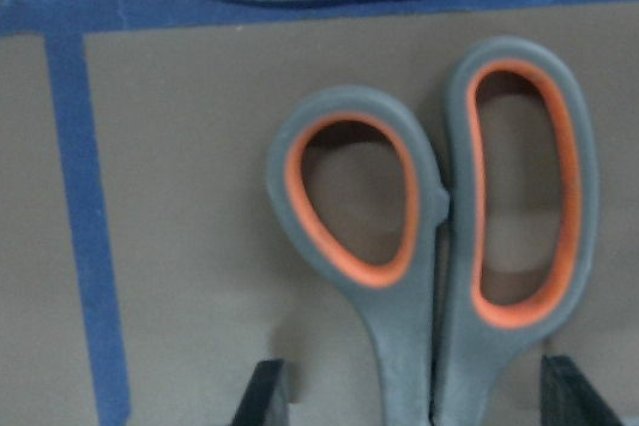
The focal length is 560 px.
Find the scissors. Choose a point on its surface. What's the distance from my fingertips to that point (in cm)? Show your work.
Where the fingertips would meet: pixel (412, 383), depth ≈ 16.0 cm
Scissors: pixel (433, 408), depth ≈ 14.3 cm
Forward = object depth − fingertip depth = 14.3 − 16.0 = -1.7 cm
Right of the fingertips ≈ 0.4 cm
Down from the fingertips ≈ 0.0 cm
Straight-line distance = √(forward² + right² + down²) = √((-1.7)² + 0.4² + 0.0²) = 1.7 cm
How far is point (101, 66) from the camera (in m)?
0.14
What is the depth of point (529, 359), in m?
0.15
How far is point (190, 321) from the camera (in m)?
0.15
